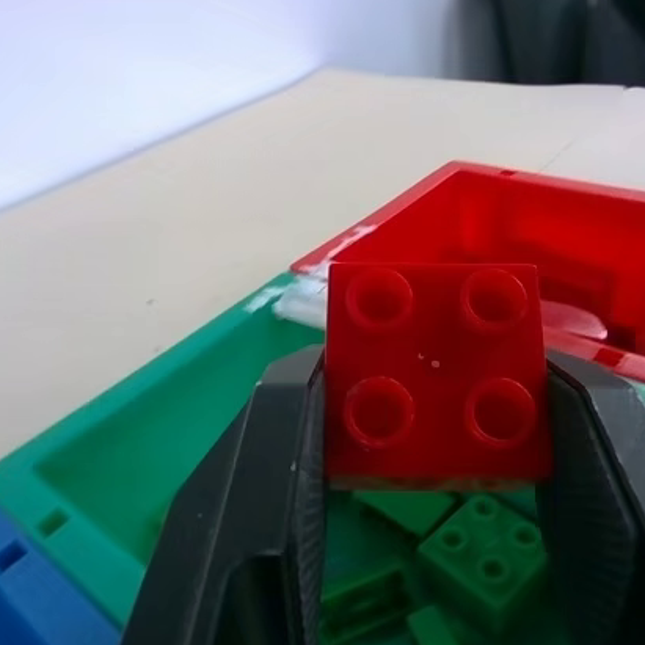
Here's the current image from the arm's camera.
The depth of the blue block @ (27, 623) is 13.1 cm.
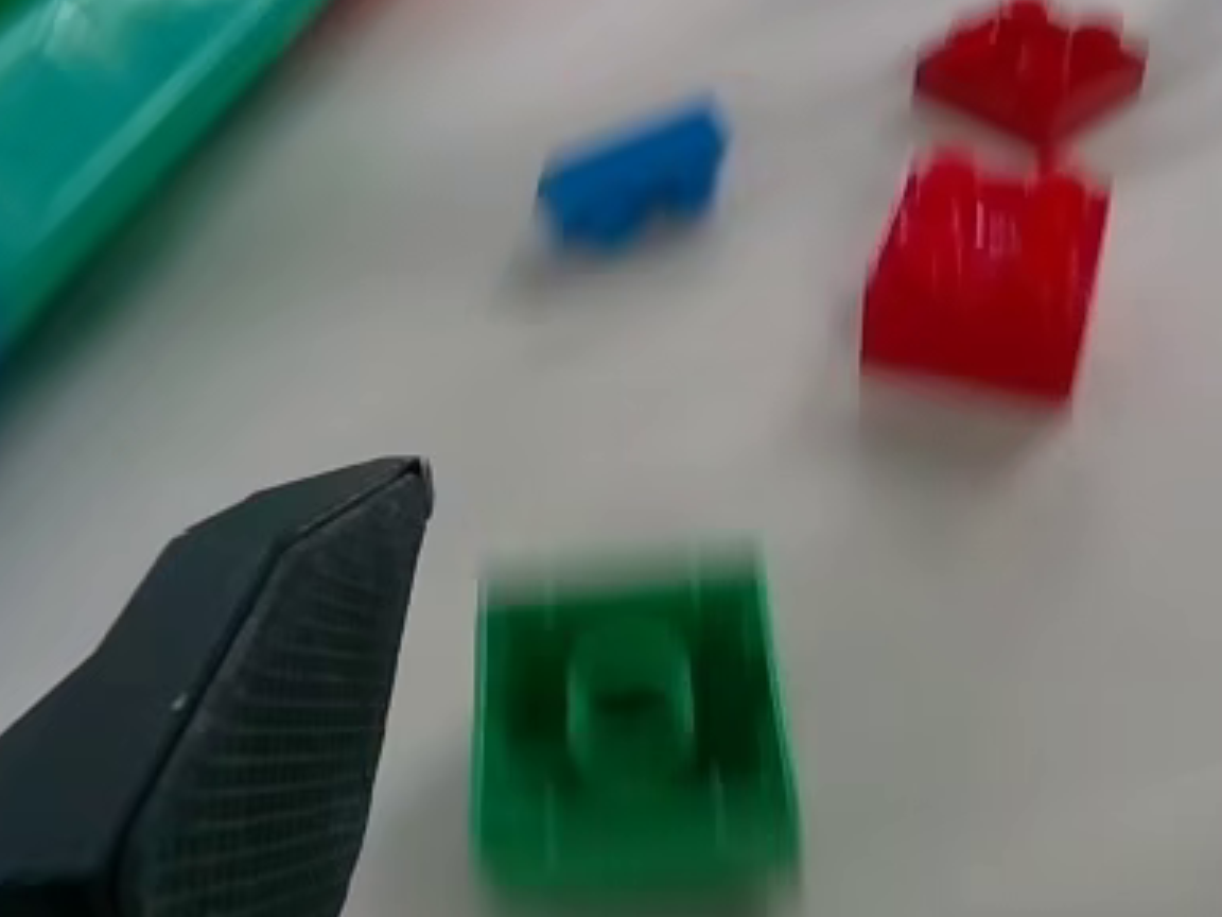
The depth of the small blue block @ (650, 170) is 21.0 cm.
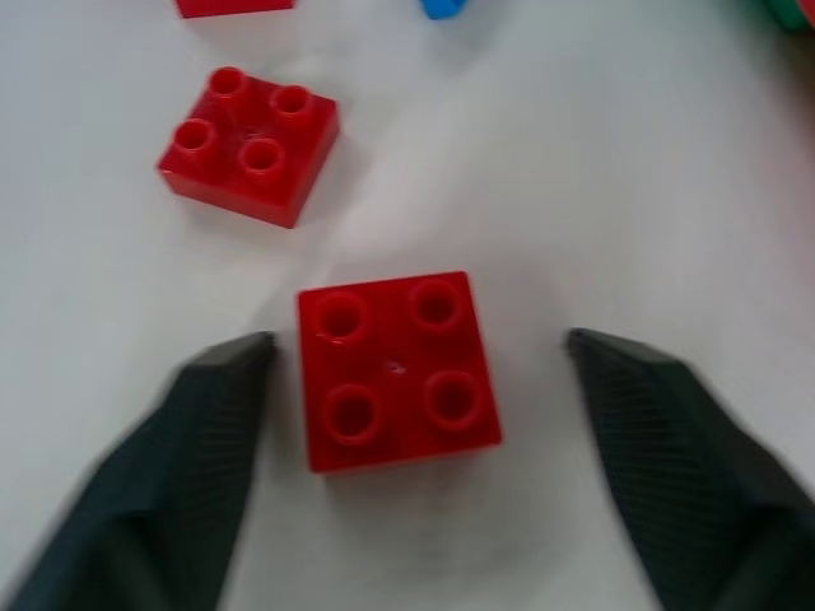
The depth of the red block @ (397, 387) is 8.5 cm.
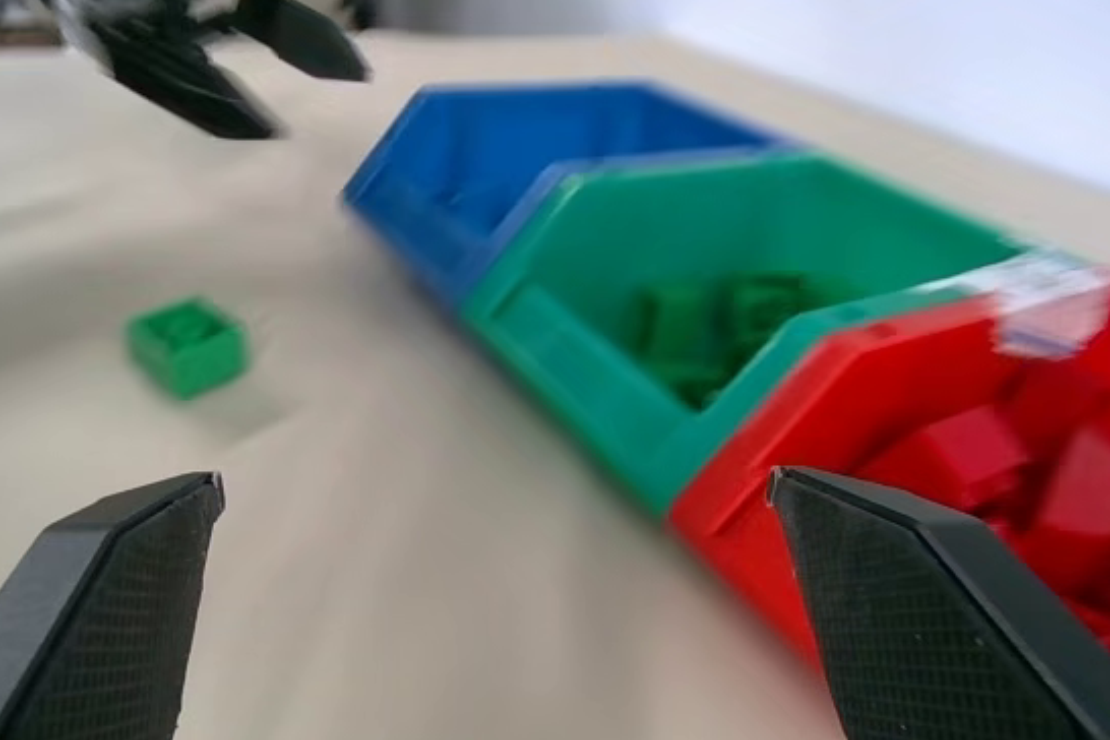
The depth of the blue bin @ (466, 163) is 38.6 cm.
